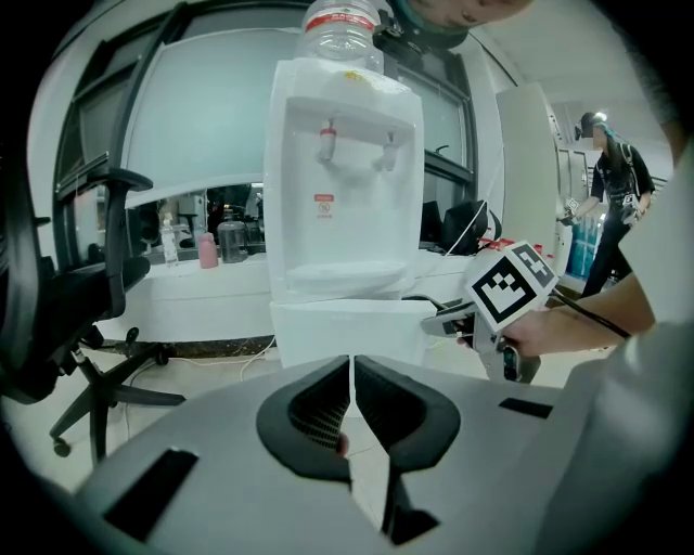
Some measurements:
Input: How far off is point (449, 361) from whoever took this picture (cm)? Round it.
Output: 58 cm.
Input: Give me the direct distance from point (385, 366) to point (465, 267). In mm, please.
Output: 1120 mm.
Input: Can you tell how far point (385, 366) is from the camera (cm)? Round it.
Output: 9 cm.
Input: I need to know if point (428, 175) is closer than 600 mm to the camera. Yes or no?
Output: No.
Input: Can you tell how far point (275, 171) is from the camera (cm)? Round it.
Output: 20 cm.
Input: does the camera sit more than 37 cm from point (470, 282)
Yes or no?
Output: No.
